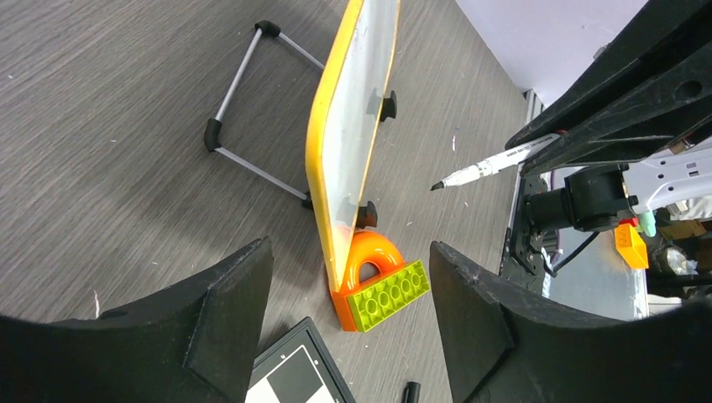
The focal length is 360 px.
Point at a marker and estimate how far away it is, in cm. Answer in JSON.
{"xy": [515, 155], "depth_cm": 20.1}
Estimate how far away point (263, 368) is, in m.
0.251
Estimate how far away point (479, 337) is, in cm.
8.7
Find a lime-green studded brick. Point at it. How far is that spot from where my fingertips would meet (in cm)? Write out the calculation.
Where the fingertips would meet: pixel (349, 247), depth: about 14.9 cm
Lime-green studded brick: pixel (396, 290), depth: about 33.5 cm
Ahead = object depth - fingertip depth = 33.5 - 14.9 = 18.6 cm
Right of the fingertips: about 4.0 cm
Down from the fingertips: about 6.2 cm
Total distance = sqrt(ahead^2 + right^2 + down^2) = sqrt(18.6^2 + 4.0^2 + 6.2^2) = 20.0 cm
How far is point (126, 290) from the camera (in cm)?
22.9
